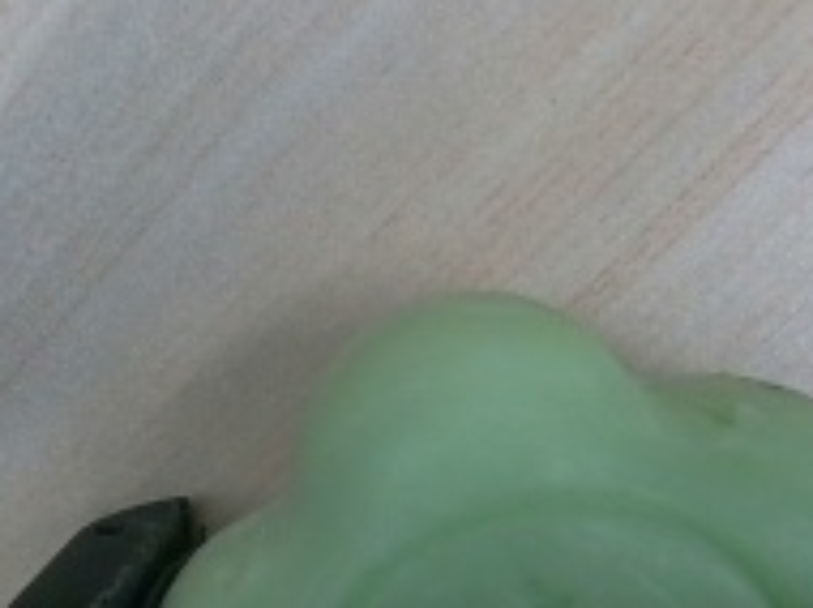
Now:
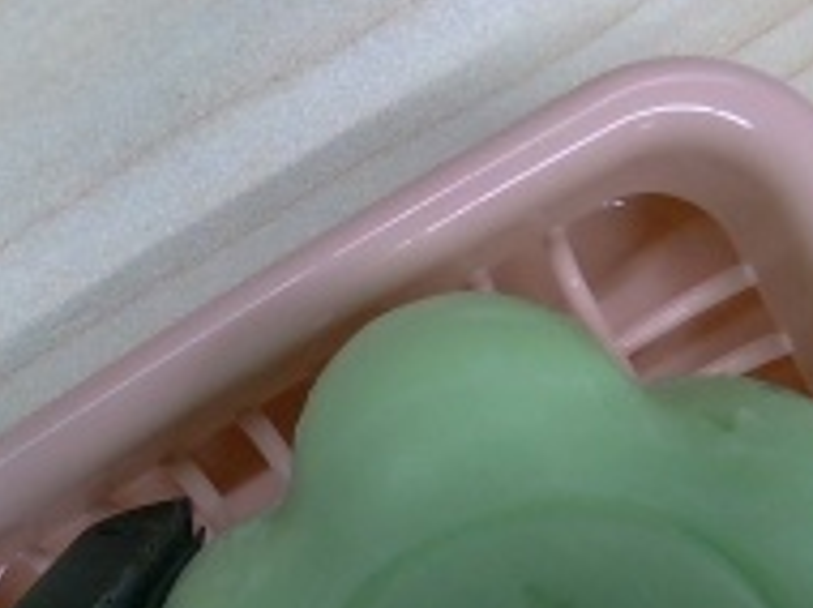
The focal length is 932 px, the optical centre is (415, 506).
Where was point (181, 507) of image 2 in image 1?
on the gripper
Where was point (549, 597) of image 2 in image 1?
moved
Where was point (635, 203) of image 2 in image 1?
out of view
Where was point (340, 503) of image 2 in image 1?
moved
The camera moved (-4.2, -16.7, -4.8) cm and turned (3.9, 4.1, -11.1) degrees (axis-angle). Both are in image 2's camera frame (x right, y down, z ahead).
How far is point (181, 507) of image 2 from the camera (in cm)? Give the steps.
Match in image 1: it moves with the camera, so can't triangulate
Depth: about 9.7 cm
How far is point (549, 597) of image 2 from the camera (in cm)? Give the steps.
Match in image 1: it moved, so can't triangulate
Depth: about 6.5 cm
